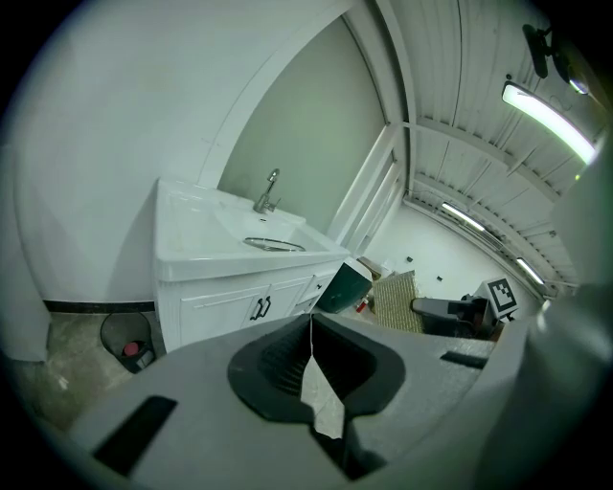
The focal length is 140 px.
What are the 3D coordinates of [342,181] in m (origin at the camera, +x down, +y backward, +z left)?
(-0.783, -1.667, -0.426)

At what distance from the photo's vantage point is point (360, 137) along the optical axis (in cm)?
143.8

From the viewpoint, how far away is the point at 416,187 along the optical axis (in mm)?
3337

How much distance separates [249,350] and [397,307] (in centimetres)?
25.8

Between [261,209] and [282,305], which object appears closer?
[282,305]

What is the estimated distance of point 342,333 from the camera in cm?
7.5

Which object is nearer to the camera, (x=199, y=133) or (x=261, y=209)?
(x=199, y=133)

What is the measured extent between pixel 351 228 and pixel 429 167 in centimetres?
226.8

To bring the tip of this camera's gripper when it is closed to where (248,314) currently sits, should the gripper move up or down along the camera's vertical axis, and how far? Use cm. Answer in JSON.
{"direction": "down", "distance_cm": 21.1}

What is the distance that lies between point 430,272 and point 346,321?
18.006 feet

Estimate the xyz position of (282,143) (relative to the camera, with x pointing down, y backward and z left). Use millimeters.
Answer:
(-698, -861, 175)

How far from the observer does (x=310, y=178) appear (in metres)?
1.25

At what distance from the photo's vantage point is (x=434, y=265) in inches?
148.11

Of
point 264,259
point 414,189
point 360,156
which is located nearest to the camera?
point 264,259

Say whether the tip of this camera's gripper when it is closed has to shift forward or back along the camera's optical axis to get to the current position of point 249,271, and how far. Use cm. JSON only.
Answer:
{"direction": "forward", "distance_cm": 24.0}

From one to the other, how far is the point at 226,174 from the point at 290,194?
56.5 cm

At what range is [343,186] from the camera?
1.74m

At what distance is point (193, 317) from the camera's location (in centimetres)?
30.4

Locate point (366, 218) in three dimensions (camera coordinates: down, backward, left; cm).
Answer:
(-54.1, -282.7, -120.5)

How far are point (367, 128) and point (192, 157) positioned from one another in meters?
1.90

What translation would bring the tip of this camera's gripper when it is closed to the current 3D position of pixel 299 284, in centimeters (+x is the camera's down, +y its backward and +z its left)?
(14.0, -57.5, 4.8)

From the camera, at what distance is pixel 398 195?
136.28 inches

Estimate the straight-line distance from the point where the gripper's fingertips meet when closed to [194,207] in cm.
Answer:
59.0

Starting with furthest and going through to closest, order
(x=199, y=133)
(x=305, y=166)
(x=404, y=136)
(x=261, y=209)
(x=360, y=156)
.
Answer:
(x=404, y=136) → (x=360, y=156) → (x=305, y=166) → (x=261, y=209) → (x=199, y=133)

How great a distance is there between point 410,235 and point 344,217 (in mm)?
3556

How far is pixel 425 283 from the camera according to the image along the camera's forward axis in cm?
387.4
